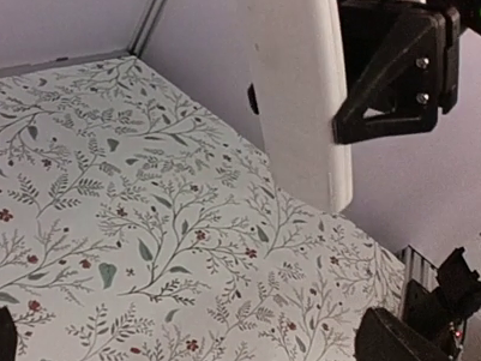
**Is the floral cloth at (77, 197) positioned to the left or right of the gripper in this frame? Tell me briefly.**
Pretty sure it's left.

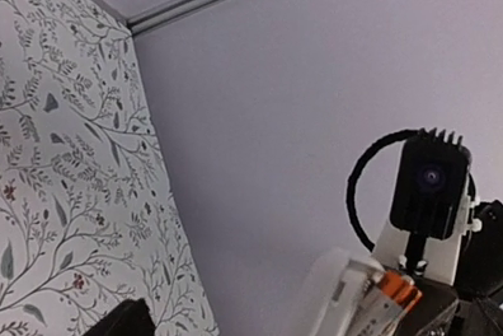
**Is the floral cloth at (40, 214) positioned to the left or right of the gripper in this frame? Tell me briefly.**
Pretty sure it's left.

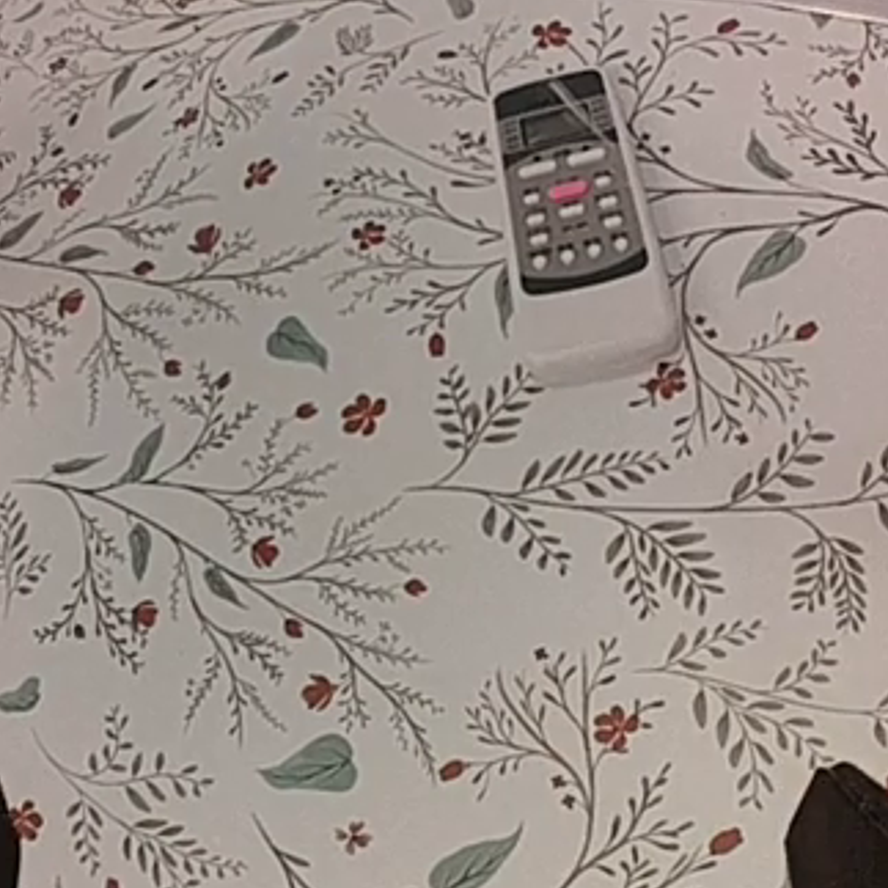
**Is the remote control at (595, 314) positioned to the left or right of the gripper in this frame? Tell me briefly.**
Pretty sure it's right.

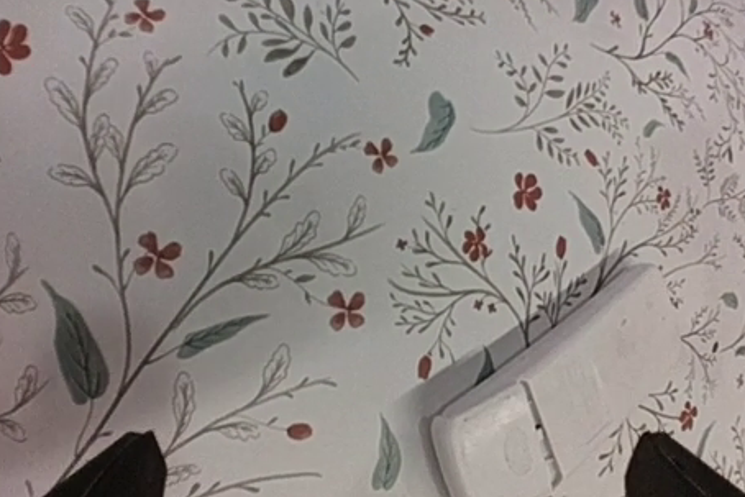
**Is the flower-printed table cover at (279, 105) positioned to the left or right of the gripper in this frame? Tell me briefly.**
Pretty sure it's left.

